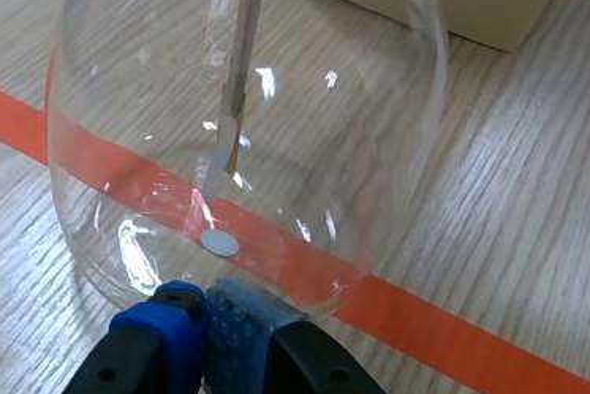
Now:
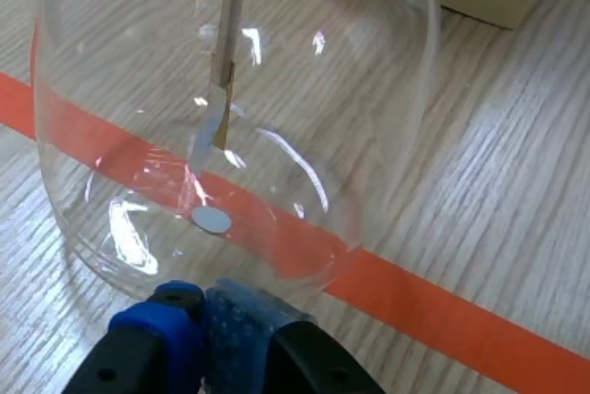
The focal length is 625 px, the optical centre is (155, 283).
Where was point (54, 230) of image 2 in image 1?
[64, 254]
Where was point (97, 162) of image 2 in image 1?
[106, 185]
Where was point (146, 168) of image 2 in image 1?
[154, 191]
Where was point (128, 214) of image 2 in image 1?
[137, 237]
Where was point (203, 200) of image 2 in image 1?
[211, 223]
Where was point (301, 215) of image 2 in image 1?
[307, 239]
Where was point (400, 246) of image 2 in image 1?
[406, 269]
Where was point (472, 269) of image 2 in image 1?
[476, 293]
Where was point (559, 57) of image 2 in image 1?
[557, 81]
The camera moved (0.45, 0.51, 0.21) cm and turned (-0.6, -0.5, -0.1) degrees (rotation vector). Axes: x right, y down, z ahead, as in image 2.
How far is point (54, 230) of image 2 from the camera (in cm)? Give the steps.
In image 1: (64, 254)
Lens distortion: small
With the camera's turn undone = (64, 254) rotated by (0.6, 0.5, 0.1) degrees = (70, 247)
Disparity in y = 247 - 230 = 17 px
Pixels from centre = 247 - 283 = -36 px
Depth = (focal length · move down - pixels from centre · move ahead) / disparity = (625 · 0.51 - (-36) · 0.21) / 17 = (318.75 - (-7.56)) / 17 = 326.31 / 17 = 19.2 cm
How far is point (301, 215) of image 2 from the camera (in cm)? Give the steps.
In image 1: (307, 239)
Lens distortion: small
With the camera's turn undone = (307, 239) rotated by (0.6, 0.5, 0.1) degrees = (313, 233)
Disparity in y = 233 - 215 = 18 px
Pixels from centre = 233 - 283 = -50 px
Depth = (focal length · move down - pixels from centre · move ahead) / disparity = (625 · 0.51 - (-50) · 0.21) / 18 = (318.75 - (-10.5)) / 18 = 329.25 / 18 = 18.3 cm
